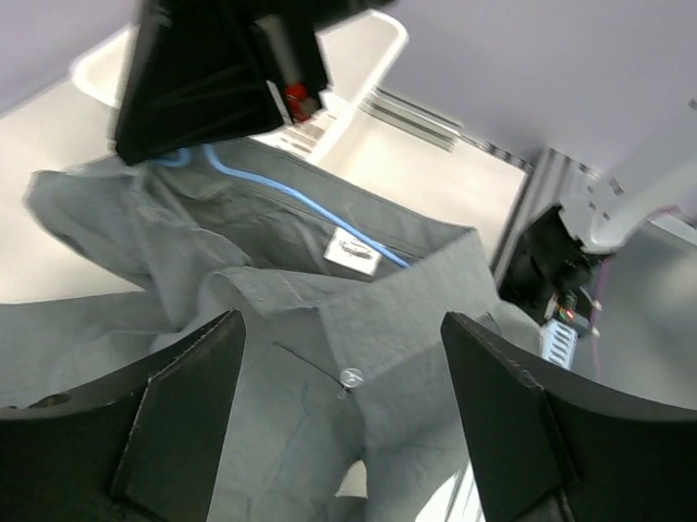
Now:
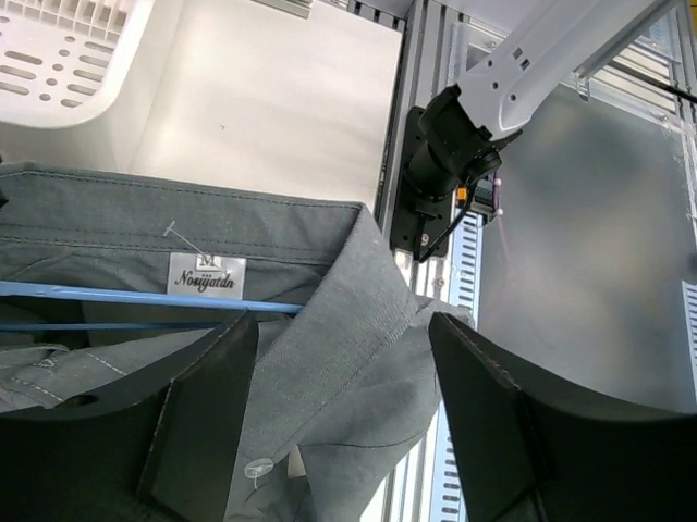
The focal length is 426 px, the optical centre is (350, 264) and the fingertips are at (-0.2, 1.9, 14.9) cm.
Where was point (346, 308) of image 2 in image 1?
[430, 284]
